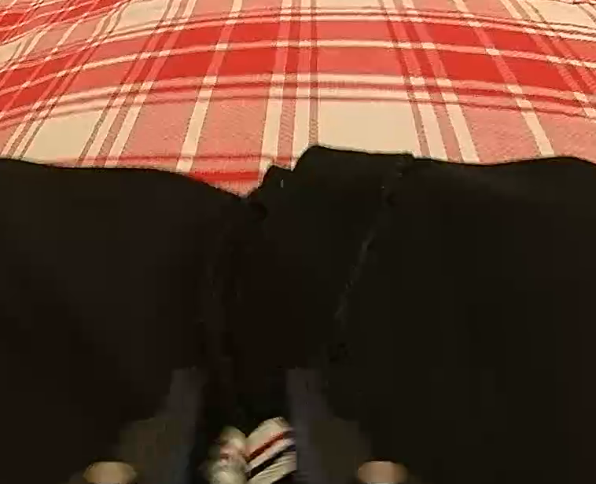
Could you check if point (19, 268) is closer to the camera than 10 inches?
yes
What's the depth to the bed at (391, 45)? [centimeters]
26.3 centimeters
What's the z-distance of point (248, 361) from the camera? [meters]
0.136 meters
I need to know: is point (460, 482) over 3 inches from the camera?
yes
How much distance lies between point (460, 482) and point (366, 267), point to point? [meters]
0.072 meters
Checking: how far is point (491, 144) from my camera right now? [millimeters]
200 millimeters
